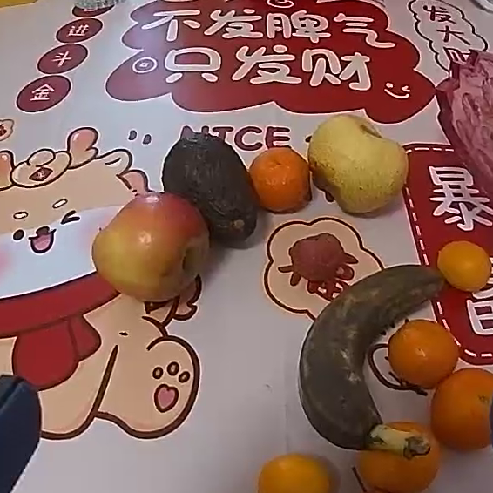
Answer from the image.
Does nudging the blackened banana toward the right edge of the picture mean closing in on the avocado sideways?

no

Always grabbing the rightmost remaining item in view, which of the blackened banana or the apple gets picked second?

the apple

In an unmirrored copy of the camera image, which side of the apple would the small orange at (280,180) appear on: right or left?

right

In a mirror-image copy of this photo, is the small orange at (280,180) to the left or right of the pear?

right

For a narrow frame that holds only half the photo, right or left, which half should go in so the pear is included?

right

